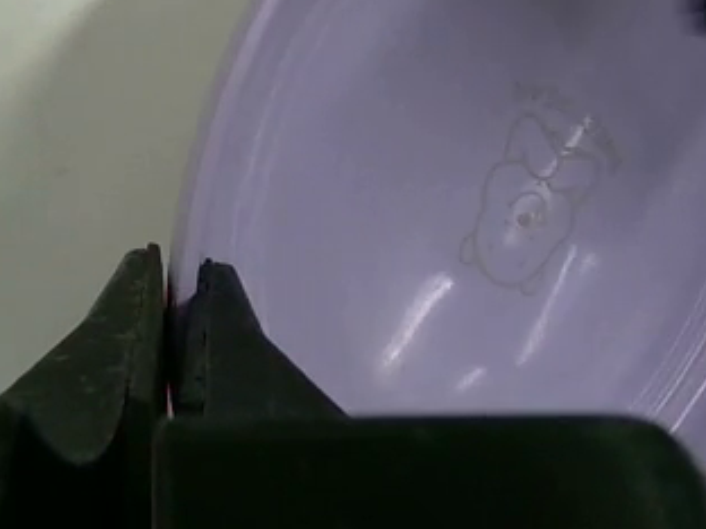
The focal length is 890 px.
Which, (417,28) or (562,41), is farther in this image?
(562,41)

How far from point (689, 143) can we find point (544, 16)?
0.184ft

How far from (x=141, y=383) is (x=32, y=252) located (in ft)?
0.618

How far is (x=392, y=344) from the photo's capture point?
191 mm

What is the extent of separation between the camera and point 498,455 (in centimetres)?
3.6

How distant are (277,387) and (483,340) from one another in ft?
0.392

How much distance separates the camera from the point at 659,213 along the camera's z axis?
8.67 inches

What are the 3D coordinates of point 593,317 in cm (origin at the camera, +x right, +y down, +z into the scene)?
(5.6, 1.2, 22.0)

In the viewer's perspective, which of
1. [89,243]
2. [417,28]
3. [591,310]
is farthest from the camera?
[89,243]

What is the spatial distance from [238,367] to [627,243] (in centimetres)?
14.5

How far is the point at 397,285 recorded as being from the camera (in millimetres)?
187

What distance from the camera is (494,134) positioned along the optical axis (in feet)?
0.620

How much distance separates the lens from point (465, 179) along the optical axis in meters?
0.189

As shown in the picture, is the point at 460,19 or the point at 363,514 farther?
the point at 460,19

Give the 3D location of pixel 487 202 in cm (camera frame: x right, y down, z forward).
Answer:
(2.8, -1.4, 19.5)

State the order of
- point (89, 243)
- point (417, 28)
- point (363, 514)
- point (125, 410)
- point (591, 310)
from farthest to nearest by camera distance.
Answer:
point (89, 243) > point (591, 310) > point (417, 28) > point (125, 410) > point (363, 514)

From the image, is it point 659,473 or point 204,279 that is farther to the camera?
point 204,279

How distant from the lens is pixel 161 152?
0.893 ft

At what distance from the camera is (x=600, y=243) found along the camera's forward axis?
0.215m

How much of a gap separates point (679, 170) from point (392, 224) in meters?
0.080

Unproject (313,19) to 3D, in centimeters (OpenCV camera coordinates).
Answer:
(-0.7, -4.2, 14.8)

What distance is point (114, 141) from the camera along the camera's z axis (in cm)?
26.6

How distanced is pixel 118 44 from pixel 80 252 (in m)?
0.066
